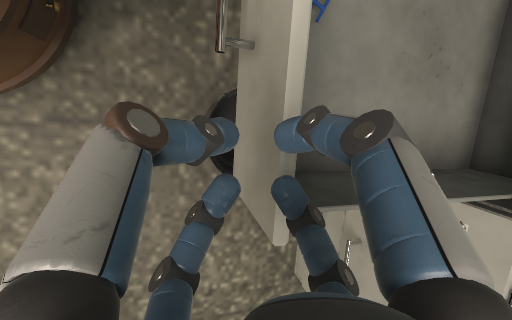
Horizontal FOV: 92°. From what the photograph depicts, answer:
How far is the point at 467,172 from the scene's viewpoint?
0.492m

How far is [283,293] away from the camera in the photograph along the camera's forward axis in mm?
1077

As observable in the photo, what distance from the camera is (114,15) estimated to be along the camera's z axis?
0.691 metres

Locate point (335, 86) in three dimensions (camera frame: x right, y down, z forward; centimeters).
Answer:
(12.7, -11.8, 39.8)

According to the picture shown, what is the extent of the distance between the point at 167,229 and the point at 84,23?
66.0 cm

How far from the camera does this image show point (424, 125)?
1.547 feet

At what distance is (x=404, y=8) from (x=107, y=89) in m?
0.746

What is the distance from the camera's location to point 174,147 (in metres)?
0.102

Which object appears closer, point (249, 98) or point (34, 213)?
point (249, 98)

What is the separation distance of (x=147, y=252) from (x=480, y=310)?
37.87 inches

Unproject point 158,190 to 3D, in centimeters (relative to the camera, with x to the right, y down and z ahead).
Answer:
(-32.4, 10.1, 82.7)

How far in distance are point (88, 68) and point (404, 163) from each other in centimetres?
85.0

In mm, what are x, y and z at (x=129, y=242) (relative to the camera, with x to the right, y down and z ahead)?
(-31, 21, 62)

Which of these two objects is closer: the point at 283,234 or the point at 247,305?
the point at 283,234

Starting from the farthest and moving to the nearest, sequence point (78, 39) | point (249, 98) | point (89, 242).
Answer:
1. point (78, 39)
2. point (249, 98)
3. point (89, 242)

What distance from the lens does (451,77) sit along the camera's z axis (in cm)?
46.6

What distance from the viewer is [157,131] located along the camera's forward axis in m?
0.093

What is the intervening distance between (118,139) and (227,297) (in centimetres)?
107.6

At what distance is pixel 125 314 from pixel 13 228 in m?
0.454

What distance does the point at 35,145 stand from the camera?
2.295ft

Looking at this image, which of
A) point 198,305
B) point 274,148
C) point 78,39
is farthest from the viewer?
point 198,305

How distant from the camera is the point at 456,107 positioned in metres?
0.486
